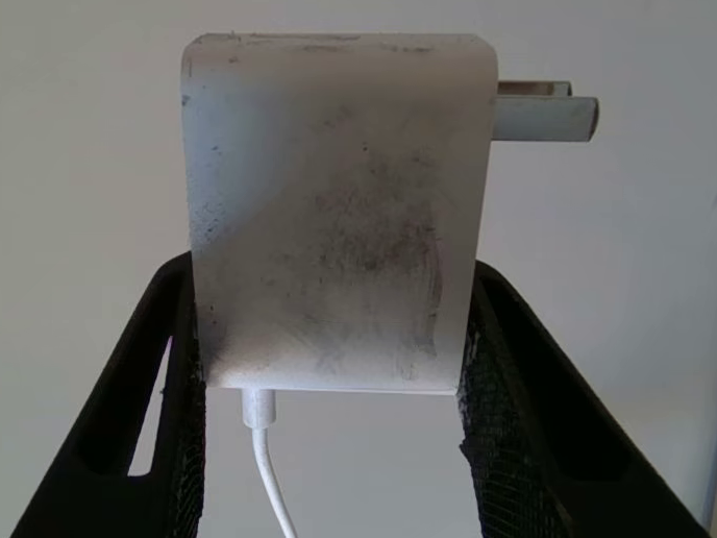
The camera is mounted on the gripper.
Prompt: Which is the more faraway one, point [435, 530] or the white adapter seen at [336, 210]? Return JSON.
Response: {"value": "point [435, 530]"}

Prompt: Compare point [313, 477] with point [573, 168]: which one is closer to the camera? Return JSON.
Response: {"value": "point [313, 477]"}

Prompt: distance from camera to point [400, 414], in meters? Return JSON.
Response: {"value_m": 0.413}

Prompt: Depth to point [688, 486], please. Answer in meters. Return JSON.
Response: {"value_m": 0.483}

Prompt: What's the z-distance of point [264, 318] from the camera, in meters? Return JSON.
Response: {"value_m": 0.122}

Prompt: From where this photo was taken, how far away is point [654, 69], in meters? Return JSON.
Response: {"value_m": 0.487}

